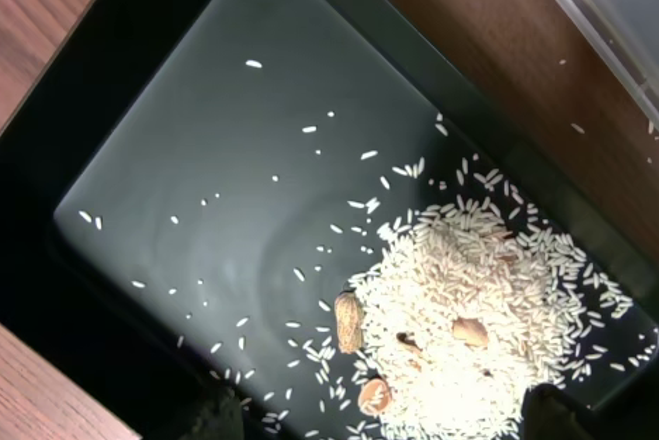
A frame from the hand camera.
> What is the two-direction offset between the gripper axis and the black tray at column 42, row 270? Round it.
left by 6 in / down by 1 in
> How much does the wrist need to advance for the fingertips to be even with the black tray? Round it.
~4 in
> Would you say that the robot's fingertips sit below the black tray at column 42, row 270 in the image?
yes
